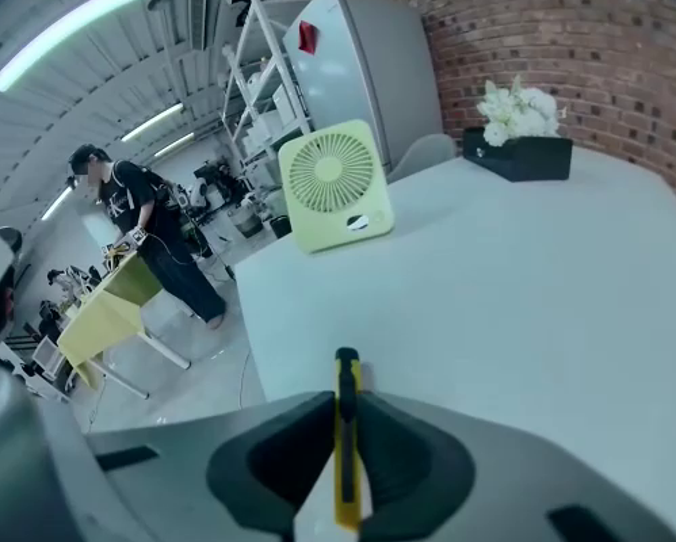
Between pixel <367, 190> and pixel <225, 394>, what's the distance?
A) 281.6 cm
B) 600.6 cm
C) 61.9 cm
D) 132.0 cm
D
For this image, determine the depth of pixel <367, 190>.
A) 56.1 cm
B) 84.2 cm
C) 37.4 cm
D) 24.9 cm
D
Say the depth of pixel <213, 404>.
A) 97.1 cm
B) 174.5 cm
A
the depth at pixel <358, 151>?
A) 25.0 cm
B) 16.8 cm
A
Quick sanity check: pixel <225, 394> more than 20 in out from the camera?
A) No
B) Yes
B
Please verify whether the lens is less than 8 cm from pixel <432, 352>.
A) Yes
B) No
B
